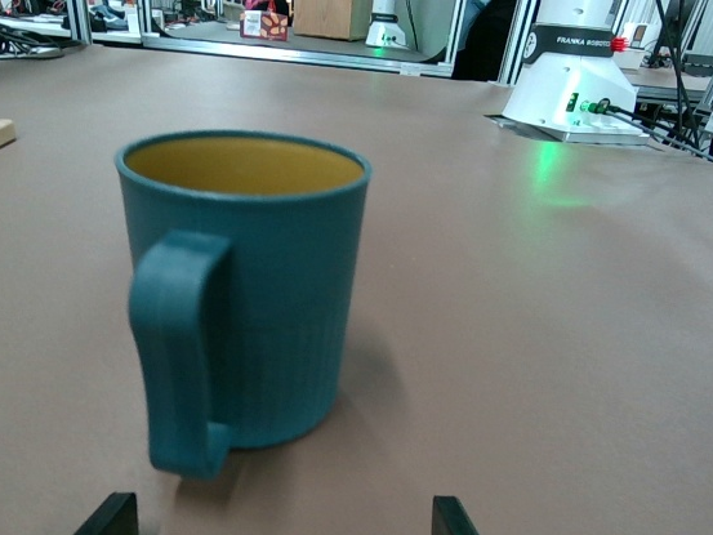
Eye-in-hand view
Suppose the image is mirrored so that its left and right trade places. Is the handle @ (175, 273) then on the left or right side?
Answer:
right
To get the cup more centred, should the arm rotate the camera a bit left?
Answer:
yes
Which of the image's two halves, left or right, should you print if you want the cup out of the print?
Answer:
right
Suppose a toy car drives from the handle straight to the photo's right side. Does it have to cross the middle of the photo?
Answer:
yes
